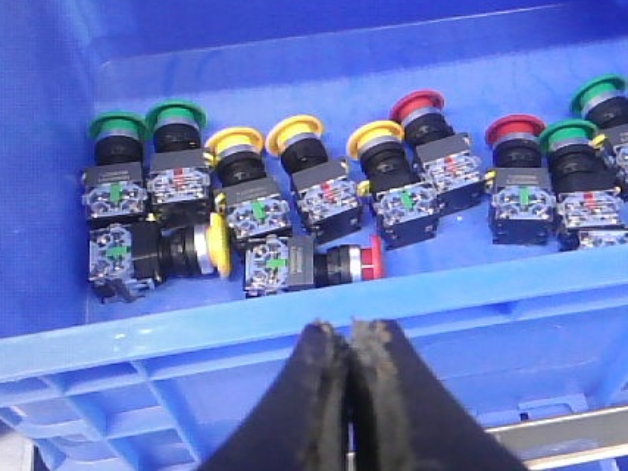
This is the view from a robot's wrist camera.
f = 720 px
camera to the spot at x=158, y=174 distance pls
Answer in mm. Roughly is fine. Format: JSON
Answer:
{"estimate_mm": 434}
camera to the spot at x=249, y=11 distance pls
Answer in mm. Roughly is fine. Format: JSON
Answer:
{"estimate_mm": 508}
camera to the spot at x=377, y=34 distance pls
Answer in mm. Roughly is fine. Format: JSON
Answer:
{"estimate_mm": 536}
camera to the spot at x=274, y=467 distance pls
Answer in mm. Roughly is fine. Format: JSON
Answer:
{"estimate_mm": 73}
camera to the spot at x=159, y=6 distance pls
Answer in mm. Roughly is fine. Format: JSON
Answer:
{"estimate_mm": 495}
